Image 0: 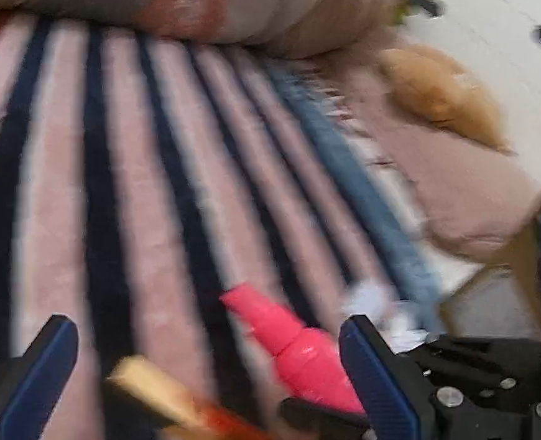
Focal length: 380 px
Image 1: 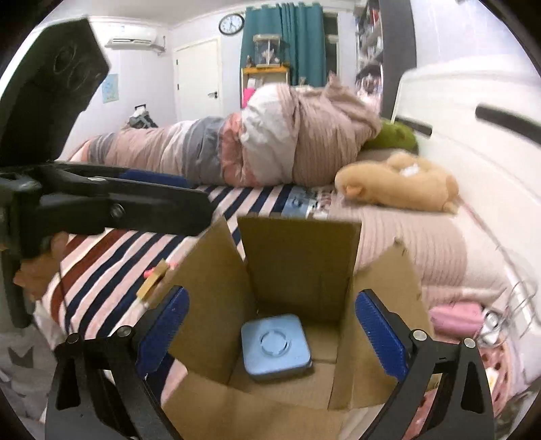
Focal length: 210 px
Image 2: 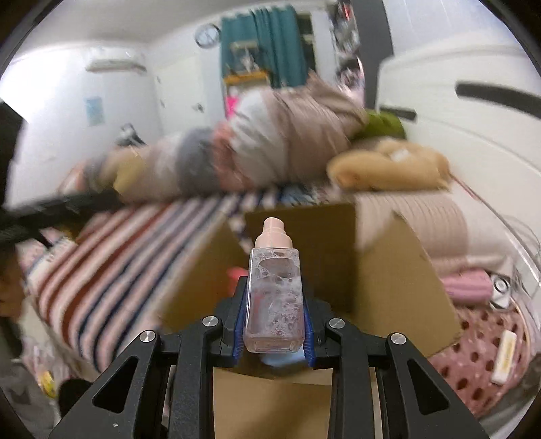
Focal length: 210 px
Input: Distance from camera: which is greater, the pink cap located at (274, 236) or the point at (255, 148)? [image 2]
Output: the point at (255, 148)
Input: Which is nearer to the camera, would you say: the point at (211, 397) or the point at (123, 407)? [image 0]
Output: the point at (123, 407)
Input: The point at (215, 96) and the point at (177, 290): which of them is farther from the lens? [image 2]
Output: the point at (215, 96)
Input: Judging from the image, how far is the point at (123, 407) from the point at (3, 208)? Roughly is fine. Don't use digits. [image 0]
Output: one hundred forty-two millimetres
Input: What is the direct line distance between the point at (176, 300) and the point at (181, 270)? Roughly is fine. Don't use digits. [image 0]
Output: twenty-four millimetres
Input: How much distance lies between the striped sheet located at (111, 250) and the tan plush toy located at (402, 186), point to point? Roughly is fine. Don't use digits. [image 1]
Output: seven hundred thirteen millimetres
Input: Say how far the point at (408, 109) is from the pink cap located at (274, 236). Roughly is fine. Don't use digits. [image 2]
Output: one thousand ten millimetres
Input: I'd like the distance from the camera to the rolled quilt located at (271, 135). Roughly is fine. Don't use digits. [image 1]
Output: five hundred fifty-two millimetres
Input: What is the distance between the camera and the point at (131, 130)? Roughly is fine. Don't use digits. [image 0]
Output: three hundred fourteen millimetres
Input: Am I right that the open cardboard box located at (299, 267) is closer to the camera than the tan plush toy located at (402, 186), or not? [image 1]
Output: yes
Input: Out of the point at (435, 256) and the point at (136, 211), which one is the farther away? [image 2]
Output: the point at (136, 211)
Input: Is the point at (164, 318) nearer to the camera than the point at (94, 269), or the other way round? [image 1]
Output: the point at (164, 318)
